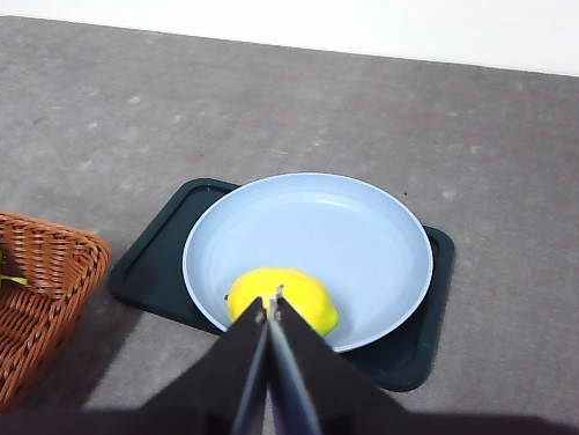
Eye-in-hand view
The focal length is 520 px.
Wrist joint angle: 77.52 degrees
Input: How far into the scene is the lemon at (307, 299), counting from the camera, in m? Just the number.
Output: 0.349
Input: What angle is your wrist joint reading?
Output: 77.52 degrees
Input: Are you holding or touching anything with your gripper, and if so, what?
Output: My gripper's tips seem to be touching a yellow, lemon-like object, though I can't tell whether it is firmly held.
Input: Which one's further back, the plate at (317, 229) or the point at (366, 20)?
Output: point at (366, 20)
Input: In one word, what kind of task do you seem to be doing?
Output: Pick-and-place
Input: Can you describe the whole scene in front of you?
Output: A pale blue round plate sits on a dark rectangular tray on a grey surface, with a yellow, lemon-like object on the plate near my gripper's tips. Part of a brown woven basket is visible at the left edge, with something dark and yellow-green inside it.
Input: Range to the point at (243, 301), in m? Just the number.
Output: 0.358
